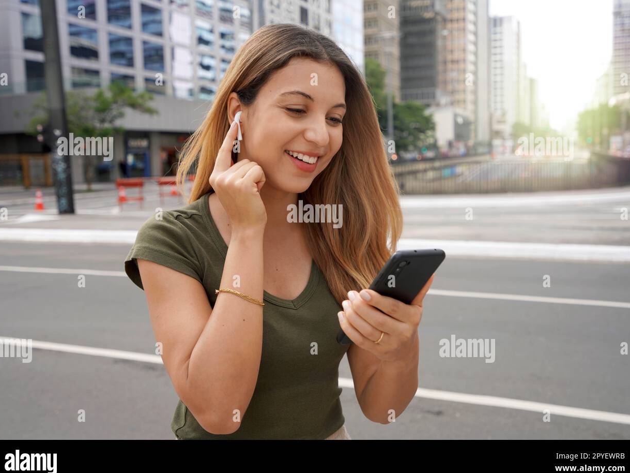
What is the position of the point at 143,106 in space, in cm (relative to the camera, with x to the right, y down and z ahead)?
(-1032, -778, 3680)

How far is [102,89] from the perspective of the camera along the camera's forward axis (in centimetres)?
3712

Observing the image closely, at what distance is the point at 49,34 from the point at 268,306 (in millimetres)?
18967

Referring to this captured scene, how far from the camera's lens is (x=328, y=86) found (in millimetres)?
1746

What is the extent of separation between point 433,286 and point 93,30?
45.2 metres

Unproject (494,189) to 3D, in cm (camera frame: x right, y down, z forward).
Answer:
(819, -216, 2793)

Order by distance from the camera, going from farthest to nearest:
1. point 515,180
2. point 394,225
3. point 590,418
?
1. point 515,180
2. point 590,418
3. point 394,225

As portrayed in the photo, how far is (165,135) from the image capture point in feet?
180

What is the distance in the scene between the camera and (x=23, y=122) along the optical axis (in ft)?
147

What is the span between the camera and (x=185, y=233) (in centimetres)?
163

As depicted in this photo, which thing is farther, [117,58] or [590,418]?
[117,58]

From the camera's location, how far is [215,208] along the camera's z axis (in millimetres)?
1766

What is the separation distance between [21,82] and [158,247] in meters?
48.4

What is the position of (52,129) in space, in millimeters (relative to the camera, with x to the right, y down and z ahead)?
(-7807, -3188, 18195)

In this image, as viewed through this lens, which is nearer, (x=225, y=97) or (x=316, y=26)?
(x=225, y=97)

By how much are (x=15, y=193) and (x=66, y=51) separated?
15.1 m

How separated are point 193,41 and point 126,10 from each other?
639 cm

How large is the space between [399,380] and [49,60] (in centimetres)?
1906

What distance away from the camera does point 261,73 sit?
1707 millimetres

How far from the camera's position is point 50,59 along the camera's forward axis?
18093 mm

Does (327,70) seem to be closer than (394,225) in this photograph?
Yes

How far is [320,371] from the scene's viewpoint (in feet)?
5.64
